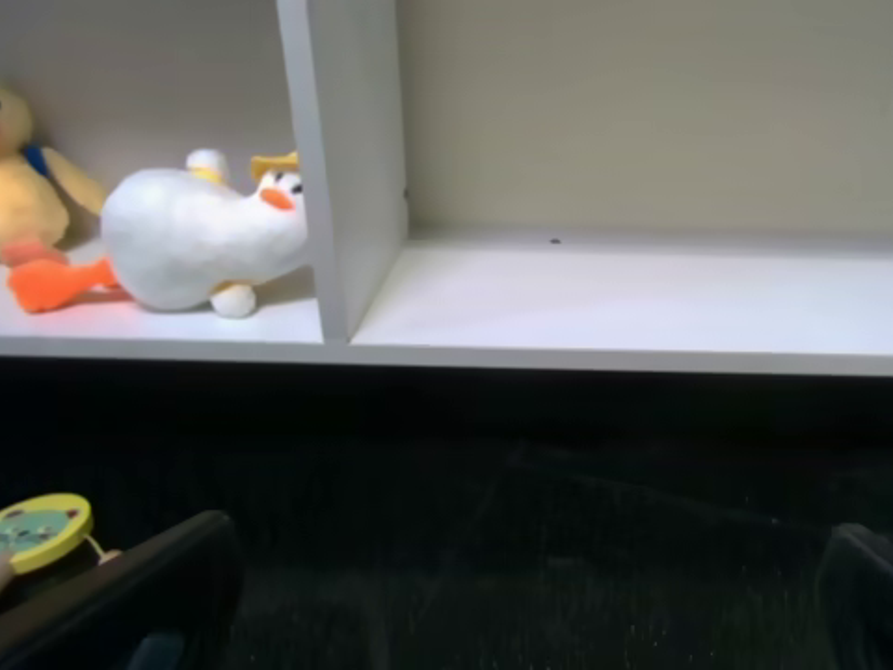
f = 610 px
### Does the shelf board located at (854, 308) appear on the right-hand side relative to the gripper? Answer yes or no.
Yes

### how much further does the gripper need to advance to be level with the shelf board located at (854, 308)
The axial distance from the jaws to the shelf board located at (854, 308) is 25.4 centimeters.

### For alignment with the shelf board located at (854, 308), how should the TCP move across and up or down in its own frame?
To line the gripper up with the shelf board located at (854, 308) in its own frame, it should move 18.5 centimeters to the right and 7.8 centimeters down.

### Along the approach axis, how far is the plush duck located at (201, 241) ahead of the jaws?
Along where the gripper points, the separation between its tips and the plush duck located at (201, 241) is 22.5 centimeters.

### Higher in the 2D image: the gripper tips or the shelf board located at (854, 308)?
The shelf board located at (854, 308) is higher in the 2D image.

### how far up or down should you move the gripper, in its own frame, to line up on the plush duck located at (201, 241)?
For the arm to point straight at the plush duck located at (201, 241), its up/down shift in the tool frame is 2.9 centimeters down.

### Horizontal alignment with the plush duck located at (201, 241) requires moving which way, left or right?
To center on the plush duck located at (201, 241), the arm must translate left.

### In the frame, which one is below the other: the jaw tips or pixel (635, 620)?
Pixel (635, 620) appears below the jaw tips in the frame.

